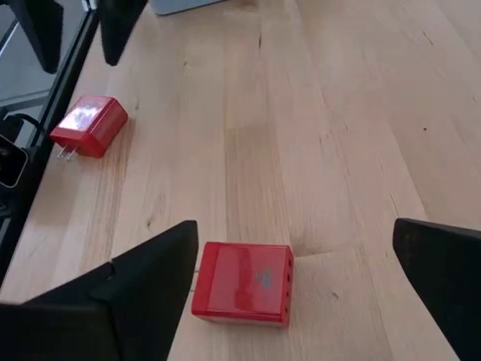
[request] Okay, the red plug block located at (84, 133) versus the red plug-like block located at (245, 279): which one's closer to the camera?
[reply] red plug-like block
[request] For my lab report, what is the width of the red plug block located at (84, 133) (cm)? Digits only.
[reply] 6.6
